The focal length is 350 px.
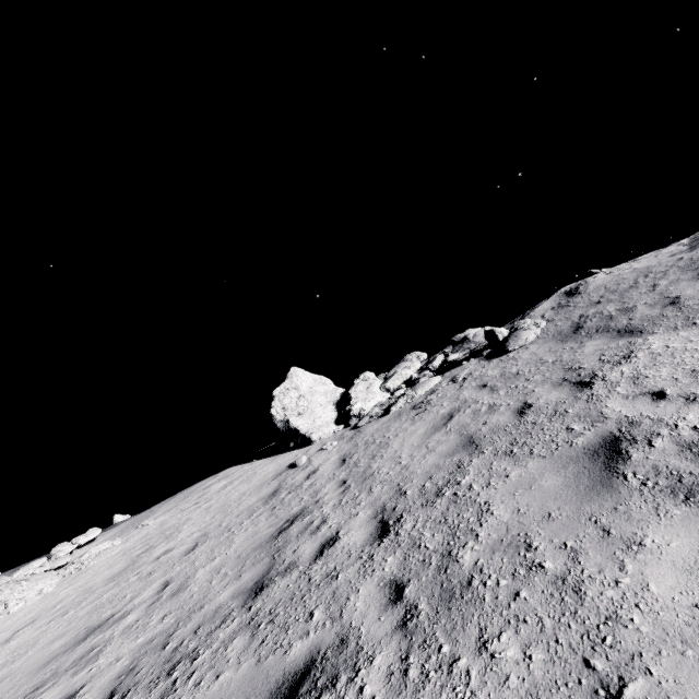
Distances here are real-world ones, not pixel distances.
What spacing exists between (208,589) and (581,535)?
20.0ft

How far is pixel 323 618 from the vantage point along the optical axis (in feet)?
12.9

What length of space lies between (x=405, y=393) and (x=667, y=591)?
30.2 feet

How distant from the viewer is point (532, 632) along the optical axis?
2600 mm

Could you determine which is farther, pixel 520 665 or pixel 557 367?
pixel 557 367

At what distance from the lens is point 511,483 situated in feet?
14.7

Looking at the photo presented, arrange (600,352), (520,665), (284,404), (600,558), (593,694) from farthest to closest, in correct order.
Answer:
(284,404)
(600,352)
(600,558)
(520,665)
(593,694)

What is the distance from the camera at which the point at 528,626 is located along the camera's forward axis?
2.66 m

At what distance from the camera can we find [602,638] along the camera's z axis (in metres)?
2.32

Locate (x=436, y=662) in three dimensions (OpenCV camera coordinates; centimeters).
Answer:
(69, 249, 278)

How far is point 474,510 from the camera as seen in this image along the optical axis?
4.38 meters

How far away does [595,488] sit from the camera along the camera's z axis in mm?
3592

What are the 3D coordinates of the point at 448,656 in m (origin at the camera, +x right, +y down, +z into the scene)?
(0.78, 2.44, 2.78)

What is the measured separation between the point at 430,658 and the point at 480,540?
4.34ft

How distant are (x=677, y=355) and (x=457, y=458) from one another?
12.1 feet

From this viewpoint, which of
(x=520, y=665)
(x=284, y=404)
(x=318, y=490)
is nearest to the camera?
(x=520, y=665)

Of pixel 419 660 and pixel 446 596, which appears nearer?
pixel 419 660

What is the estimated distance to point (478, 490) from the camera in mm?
4727

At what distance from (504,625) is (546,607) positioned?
36cm

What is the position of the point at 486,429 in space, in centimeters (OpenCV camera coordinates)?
(253, 148, 645)

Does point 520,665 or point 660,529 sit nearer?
point 520,665

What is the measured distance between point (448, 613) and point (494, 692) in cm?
81

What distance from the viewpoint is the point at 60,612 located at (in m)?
8.03
